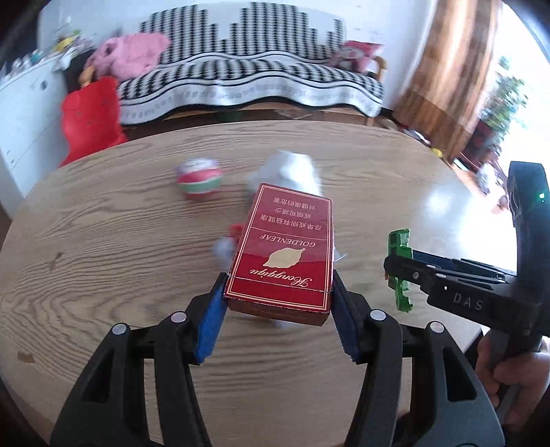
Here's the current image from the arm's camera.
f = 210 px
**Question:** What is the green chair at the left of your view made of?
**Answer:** The chair is red, not green; its material isn't clear.

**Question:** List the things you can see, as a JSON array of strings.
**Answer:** ["dark red box", "black gripper with blue pads", "second black gripper", "human hand", "small green object", "wooden table", "blurry red, white and green round object", "blurry white object", "sofa with black and white patterned cover", "pink plush-looking item", "pink cushion", "red chair", "brown curtain", "potted plant"]

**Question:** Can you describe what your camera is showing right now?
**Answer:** My black gripper with blue pads is holding a dark red box above a wooden table with some blurry objects on it, while a person's hand holds another black gripper at the right and a patterned sofa stands in the background.

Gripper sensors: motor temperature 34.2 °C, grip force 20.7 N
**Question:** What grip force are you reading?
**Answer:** My grip force reading is 20.7 N.

**Question:** The red box at 282,248: less than 0.09 meters from camera? Answer yes or no.
**Answer:** no

